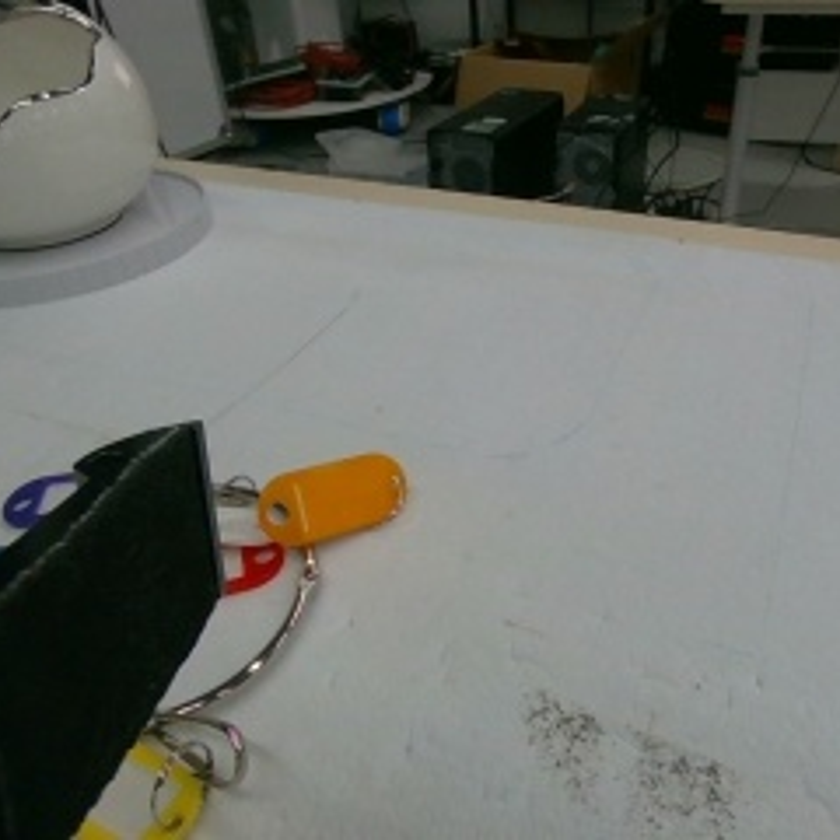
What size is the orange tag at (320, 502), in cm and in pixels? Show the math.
Actual span ~ 4.5 cm
Opposite edges: (259, 518), (405, 482)
Span in pixels = sqrt((405 - 259)**2 + (518 - 482)**2) = 150 px
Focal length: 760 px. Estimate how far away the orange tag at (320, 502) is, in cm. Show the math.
Distance from the camera = focal length * actual span / span in pixels = 760 * 4.5 / 150 = 22.8 cm
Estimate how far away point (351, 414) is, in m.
0.286
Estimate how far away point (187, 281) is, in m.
0.385
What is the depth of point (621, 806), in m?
0.165
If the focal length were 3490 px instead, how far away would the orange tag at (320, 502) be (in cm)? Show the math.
Distance from the camera = focal length * actual span / span in pixels = 3490 * 4.5 / 150 = 104.7 cm
